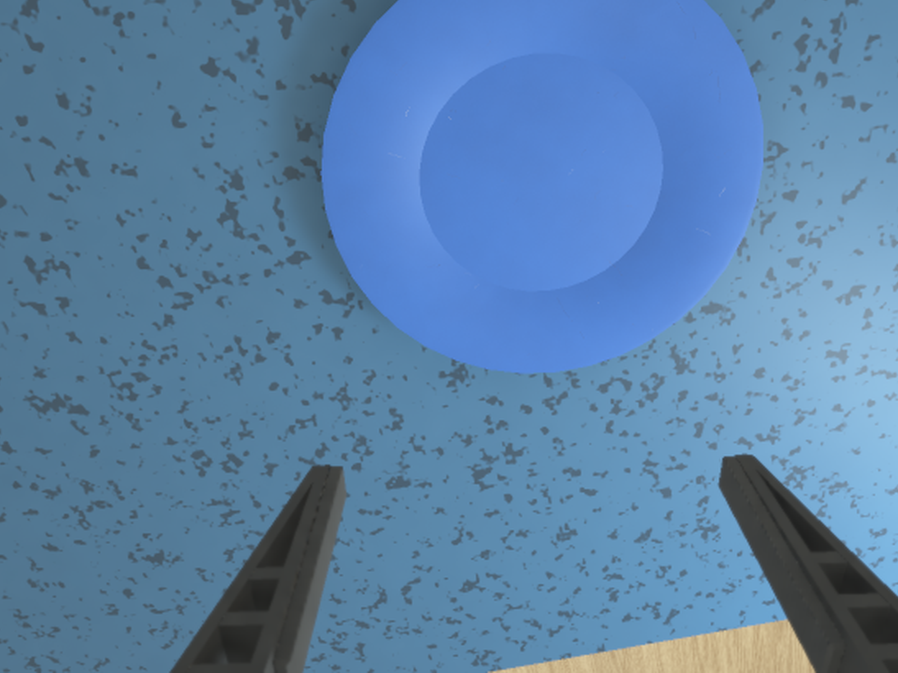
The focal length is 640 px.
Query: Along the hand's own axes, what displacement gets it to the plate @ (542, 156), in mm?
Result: 25 to the right, 9 up, 219 forward
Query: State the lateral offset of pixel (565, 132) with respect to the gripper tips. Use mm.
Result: 36 to the right
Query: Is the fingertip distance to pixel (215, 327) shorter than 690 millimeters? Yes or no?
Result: yes
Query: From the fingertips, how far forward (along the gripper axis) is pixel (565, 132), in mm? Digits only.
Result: 219
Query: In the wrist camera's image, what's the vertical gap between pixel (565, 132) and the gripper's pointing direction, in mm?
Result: 21 up
